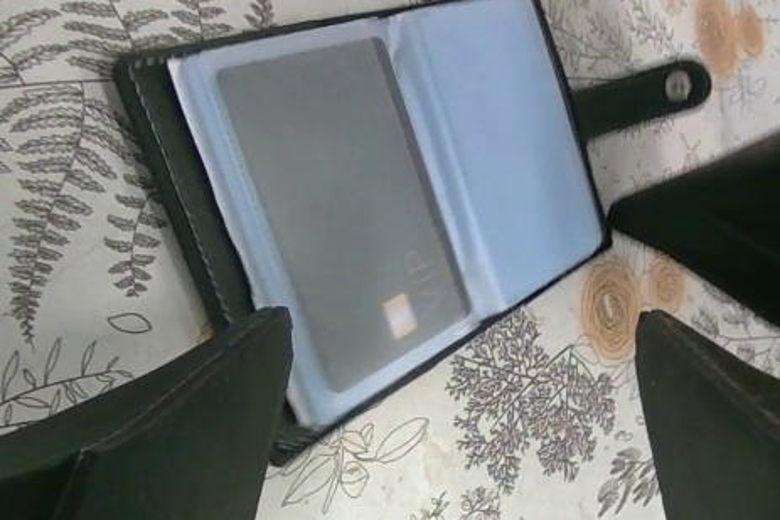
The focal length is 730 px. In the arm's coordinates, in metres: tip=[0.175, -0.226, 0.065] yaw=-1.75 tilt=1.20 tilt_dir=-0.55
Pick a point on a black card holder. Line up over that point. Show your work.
Black card holder: at (667, 88)
Spot straight below the gripper: (331, 332)
Error right in the image ≈ 0.127 m
Error up in the image ≈ 0.093 m
Image right, in the arm's axes = (cos(yaw), sin(yaw)) = (cos(-1.75), sin(-1.75)) = (-0.178, -0.984)
Image up, in the arm's axes = (-sin(yaw), cos(yaw)) = (0.984, -0.178)
Move = error right × image right + error up × image up = 0.127 × (-0.178, -0.984) + 0.093 × (0.984, -0.178) = (0.069, -0.142) m
Goal = tip + move = (0.175, -0.226) + (0.069, -0.142) = (0.244, -0.368) m
Length of the move = √(0.069² + (-0.142)²) = 0.158 m
Lined up before the move (within 0.02 m)? 0.158 ≥ 0.02, so no
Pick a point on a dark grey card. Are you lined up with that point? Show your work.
Dark grey card: at (310, 101)
Spot straight below the gripper: (331, 332)
Error right in the image ≈ -0.010 m
Error up in the image ≈ 0.059 m
Image right, in the arm's axes = (cos(yaw), sin(yaw)) = (cos(-1.75), sin(-1.75)) = (-0.178, -0.984)
Image up, in the arm's axes = (-sin(yaw), cos(yaw)) = (0.984, -0.178)
Move = error right × image right + error up × image up = -0.010 × (-0.178, -0.984) + 0.059 × (0.984, -0.178) = (0.060, -0.001) m
Goal = tip + move = (0.175, -0.226) + (0.060, -0.001) = (0.235, -0.227) m
Length of the move = √(0.060² + (-0.001)²) = 0.060 m
Lined up (within 0.02 m)? 0.060 ≥ 0.02, so no
